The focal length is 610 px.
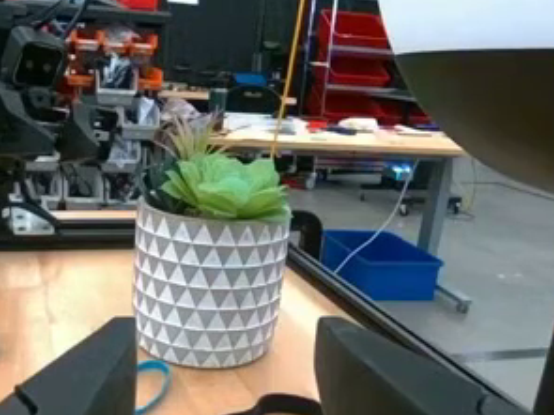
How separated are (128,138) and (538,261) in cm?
276.2

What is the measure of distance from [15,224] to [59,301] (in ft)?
0.612

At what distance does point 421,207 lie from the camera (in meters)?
4.326

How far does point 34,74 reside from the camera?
21.91 inches

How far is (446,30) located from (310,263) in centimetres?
54.0

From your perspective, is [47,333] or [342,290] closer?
[47,333]

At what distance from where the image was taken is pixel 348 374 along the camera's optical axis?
0.093m

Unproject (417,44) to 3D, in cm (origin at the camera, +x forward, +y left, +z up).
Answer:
(23.3, -4.9, 5.8)

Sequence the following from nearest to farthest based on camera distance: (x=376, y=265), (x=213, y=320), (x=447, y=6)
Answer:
(x=447, y=6) < (x=213, y=320) < (x=376, y=265)

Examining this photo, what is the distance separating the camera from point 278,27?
190.82 inches

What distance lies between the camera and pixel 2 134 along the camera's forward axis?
51.0 centimetres

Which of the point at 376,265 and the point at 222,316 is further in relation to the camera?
the point at 376,265

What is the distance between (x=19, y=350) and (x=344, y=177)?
4607mm

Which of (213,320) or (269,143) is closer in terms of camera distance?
(213,320)

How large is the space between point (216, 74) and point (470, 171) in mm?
1961

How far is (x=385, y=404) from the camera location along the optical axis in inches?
3.22

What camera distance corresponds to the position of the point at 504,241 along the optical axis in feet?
14.123

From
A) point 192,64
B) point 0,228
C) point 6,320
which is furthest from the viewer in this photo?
point 192,64

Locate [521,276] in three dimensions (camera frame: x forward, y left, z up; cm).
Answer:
(362.5, -131.2, -39.0)

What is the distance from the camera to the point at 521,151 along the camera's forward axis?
229 mm

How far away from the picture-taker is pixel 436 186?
3.168m

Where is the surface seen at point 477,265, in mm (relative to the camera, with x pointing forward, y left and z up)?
(3725, -1117, -339)
